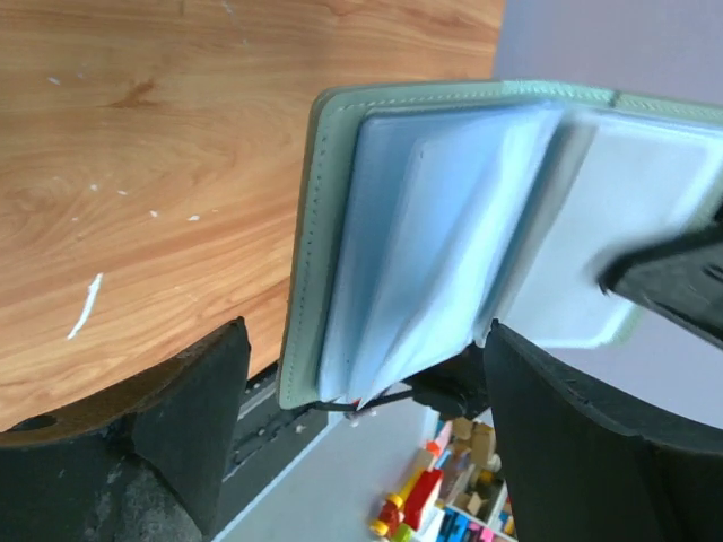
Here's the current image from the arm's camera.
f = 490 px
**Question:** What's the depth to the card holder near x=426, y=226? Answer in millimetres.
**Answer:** 137 millimetres

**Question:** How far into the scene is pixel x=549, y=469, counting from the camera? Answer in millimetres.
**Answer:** 97 millimetres

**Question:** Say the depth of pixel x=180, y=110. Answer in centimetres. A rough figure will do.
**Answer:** 24 centimetres

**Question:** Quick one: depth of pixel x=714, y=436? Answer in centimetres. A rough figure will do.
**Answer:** 7 centimetres

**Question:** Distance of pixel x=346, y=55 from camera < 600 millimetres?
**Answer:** Yes

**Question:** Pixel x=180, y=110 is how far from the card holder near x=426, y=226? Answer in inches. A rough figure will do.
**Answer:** 7 inches

